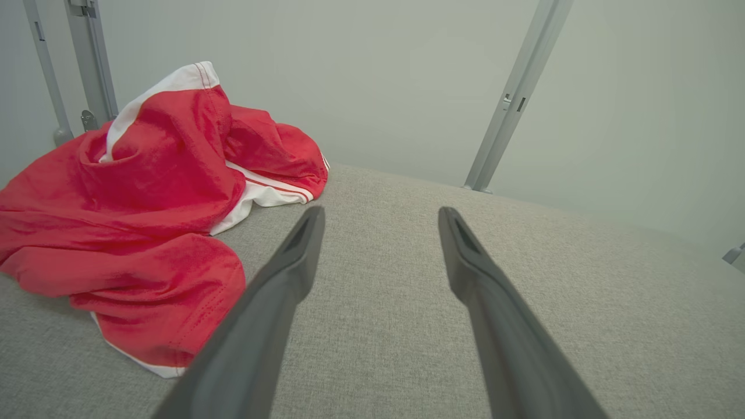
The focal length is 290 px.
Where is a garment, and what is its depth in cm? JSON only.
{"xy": [114, 207], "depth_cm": 25.8}
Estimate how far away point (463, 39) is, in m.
0.63
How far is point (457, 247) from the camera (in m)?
0.09
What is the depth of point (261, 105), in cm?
71.5
